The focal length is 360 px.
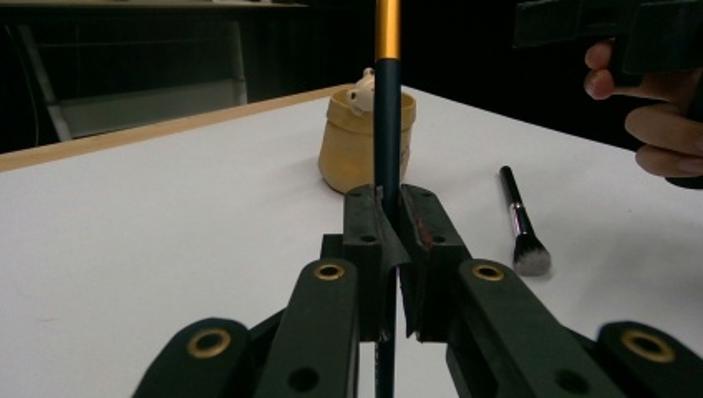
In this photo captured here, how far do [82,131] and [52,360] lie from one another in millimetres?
1626

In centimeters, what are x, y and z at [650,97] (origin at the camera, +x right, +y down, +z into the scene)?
(19.3, -6.6, 23.0)

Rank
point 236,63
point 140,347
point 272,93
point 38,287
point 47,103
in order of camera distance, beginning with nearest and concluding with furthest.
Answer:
point 140,347
point 38,287
point 47,103
point 236,63
point 272,93

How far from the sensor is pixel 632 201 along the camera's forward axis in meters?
0.342

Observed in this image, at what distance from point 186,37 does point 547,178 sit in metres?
1.672

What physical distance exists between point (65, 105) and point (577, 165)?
171.2 cm

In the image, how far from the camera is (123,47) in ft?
4.787

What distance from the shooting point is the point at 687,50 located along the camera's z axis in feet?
0.458

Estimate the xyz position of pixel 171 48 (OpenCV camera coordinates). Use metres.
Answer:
(-0.790, -0.660, 1.565)

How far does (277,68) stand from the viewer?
80.82 inches

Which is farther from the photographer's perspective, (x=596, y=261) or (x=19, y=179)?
(x=19, y=179)

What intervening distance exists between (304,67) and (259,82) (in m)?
0.422

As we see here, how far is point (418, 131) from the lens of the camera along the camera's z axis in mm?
465

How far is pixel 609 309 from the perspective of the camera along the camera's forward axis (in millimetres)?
227

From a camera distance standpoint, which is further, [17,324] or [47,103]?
[47,103]

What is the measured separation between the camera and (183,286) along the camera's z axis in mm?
223

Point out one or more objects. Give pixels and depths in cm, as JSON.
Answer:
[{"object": "cup", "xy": [365, 140], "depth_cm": 29.1}]

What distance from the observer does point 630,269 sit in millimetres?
261
